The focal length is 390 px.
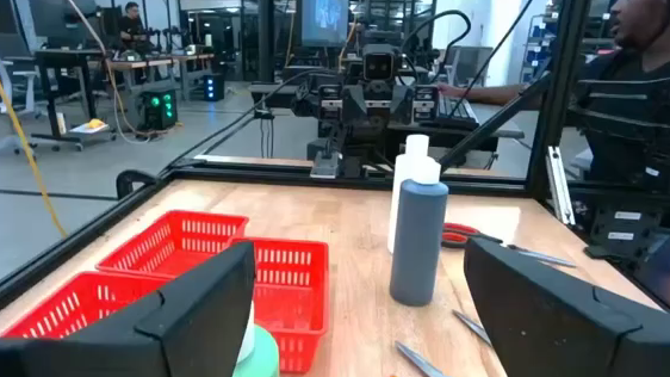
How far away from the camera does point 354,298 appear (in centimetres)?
43.4

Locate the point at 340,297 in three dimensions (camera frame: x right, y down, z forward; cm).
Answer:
(0.6, 12.2, 43.6)

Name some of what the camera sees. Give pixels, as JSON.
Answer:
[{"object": "person", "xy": [641, 37]}]

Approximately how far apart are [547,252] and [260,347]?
509 mm

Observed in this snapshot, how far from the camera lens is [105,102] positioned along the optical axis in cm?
446.9

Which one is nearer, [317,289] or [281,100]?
[317,289]

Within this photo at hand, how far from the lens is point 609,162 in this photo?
2.657 feet

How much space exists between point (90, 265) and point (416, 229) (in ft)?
1.318

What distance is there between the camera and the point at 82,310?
0.353 meters

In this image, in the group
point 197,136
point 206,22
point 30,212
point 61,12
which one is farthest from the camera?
point 206,22

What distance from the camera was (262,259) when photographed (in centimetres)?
44.2

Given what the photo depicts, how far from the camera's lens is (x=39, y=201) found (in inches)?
102.38

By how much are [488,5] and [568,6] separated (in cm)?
513.4

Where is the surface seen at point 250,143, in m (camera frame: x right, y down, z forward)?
(-0.887, -0.470, 4.031)

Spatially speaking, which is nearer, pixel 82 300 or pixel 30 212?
pixel 82 300

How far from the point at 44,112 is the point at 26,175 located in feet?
3.860

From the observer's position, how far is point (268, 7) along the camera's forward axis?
44.71 inches

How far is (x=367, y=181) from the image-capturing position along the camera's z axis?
754mm
